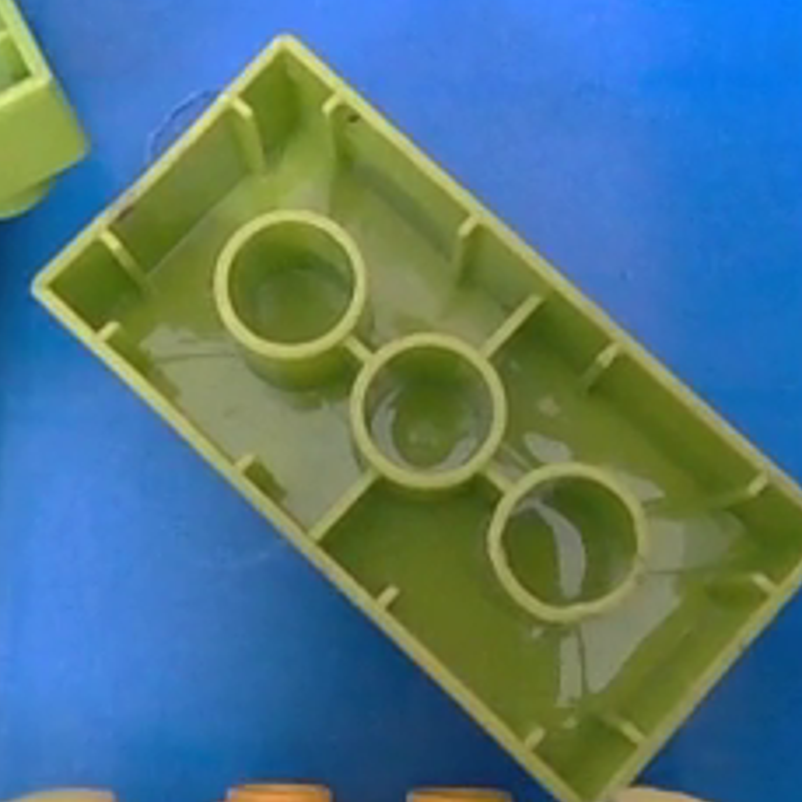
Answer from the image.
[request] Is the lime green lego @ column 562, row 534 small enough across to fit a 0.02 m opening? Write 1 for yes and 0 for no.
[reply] 0
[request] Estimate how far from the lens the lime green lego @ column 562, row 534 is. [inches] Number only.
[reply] 4.9
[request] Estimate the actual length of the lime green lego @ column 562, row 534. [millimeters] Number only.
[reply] 64
